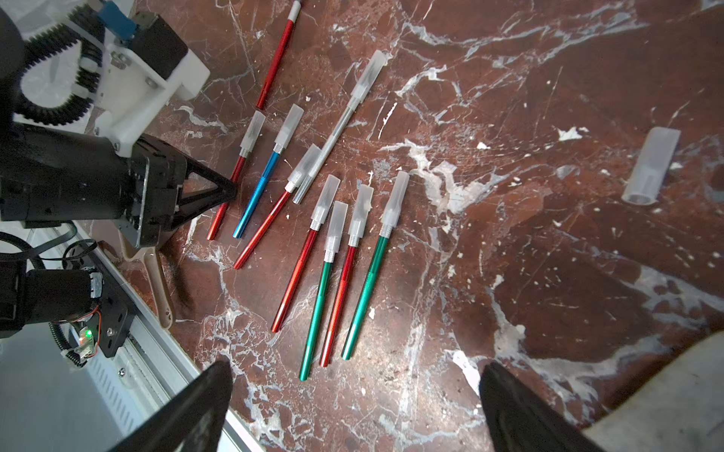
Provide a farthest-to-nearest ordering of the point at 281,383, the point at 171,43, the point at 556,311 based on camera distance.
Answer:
the point at 281,383, the point at 171,43, the point at 556,311

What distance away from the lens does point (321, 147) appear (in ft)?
0.798

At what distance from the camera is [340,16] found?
0.840 ft

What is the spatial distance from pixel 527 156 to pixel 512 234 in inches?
2.01

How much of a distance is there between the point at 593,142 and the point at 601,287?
0.083 metres

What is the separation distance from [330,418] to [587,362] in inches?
6.95

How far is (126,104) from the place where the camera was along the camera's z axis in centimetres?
18.7

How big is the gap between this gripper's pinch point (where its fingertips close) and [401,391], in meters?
0.112

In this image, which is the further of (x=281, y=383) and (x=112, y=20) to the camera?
(x=281, y=383)

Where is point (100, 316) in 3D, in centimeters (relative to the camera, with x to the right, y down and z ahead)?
(-33.8, 11.1, 33.9)

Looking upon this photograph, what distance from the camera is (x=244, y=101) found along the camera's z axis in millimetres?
299

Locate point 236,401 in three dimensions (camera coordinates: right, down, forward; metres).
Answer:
(-0.111, 0.155, 0.242)

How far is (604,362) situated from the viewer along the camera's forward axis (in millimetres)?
142

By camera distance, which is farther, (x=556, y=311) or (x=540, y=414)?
(x=556, y=311)

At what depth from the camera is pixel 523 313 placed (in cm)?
16.1

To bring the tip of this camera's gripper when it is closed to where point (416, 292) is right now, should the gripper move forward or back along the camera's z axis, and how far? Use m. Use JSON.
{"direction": "forward", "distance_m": 0.094}

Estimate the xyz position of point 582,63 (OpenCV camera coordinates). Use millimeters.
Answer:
(150, -100, 166)

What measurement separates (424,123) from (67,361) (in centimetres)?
57.8

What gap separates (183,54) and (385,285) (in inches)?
8.70

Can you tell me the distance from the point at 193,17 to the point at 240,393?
18.47 inches

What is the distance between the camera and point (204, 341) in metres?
0.271

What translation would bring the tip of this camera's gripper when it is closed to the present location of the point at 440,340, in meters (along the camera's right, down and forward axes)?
(0.061, 0.023, 0.083)

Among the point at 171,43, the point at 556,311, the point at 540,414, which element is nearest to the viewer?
the point at 540,414

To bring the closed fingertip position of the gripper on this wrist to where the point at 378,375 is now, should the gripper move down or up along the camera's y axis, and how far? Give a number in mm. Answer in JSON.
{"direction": "down", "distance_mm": 53}

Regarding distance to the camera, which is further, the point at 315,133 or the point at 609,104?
the point at 315,133

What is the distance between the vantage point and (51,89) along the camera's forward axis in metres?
0.468

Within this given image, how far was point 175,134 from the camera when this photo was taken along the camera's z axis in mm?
348
